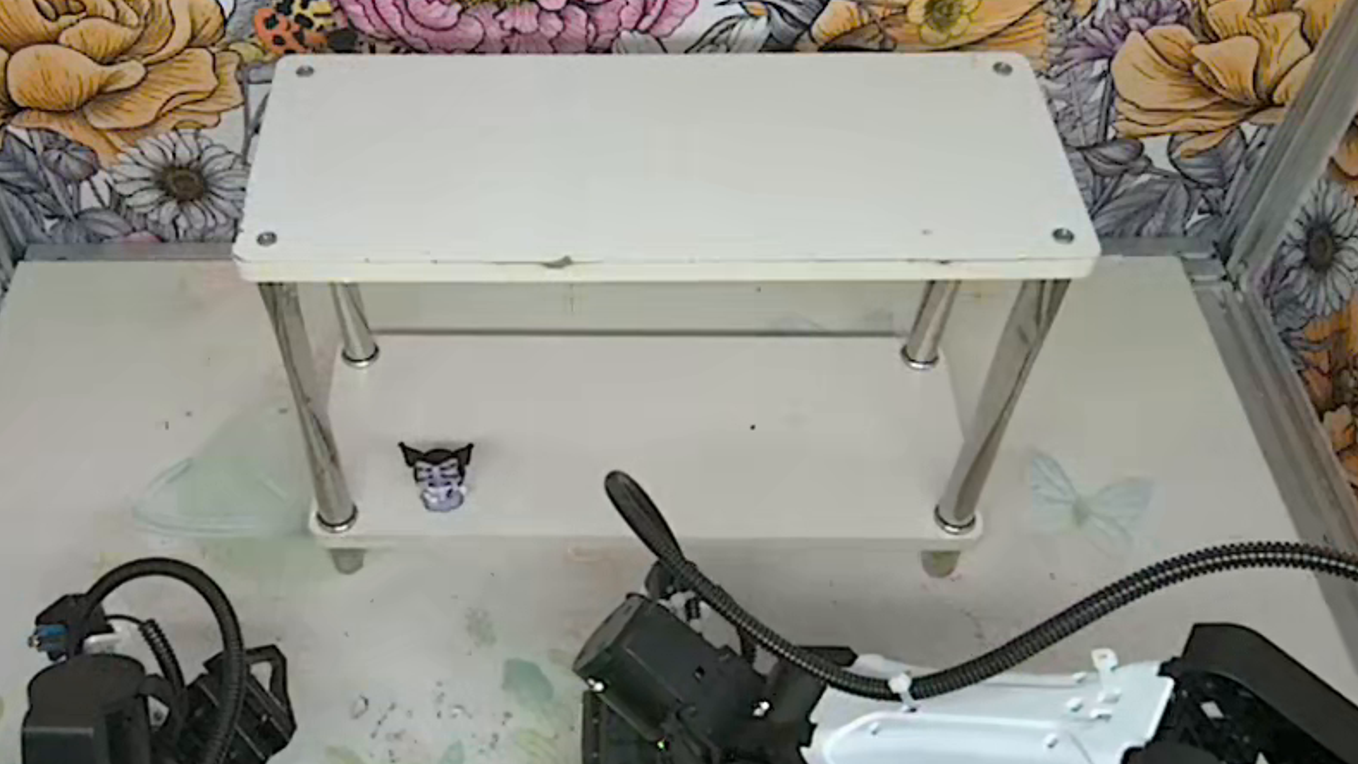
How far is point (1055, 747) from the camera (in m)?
0.527
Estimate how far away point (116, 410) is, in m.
1.107
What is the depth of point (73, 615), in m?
0.736
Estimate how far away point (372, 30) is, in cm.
108.3
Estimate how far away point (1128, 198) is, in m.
1.251
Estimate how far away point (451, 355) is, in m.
1.070
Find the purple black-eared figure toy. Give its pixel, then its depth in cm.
(441, 475), 92.7 cm
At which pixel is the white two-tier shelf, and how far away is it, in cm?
(527, 301), 117.7 cm
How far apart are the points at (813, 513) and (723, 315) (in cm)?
26.2
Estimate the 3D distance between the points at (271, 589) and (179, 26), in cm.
46.6
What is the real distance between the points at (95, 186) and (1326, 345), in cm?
112.5
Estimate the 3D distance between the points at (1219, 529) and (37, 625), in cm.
87.4
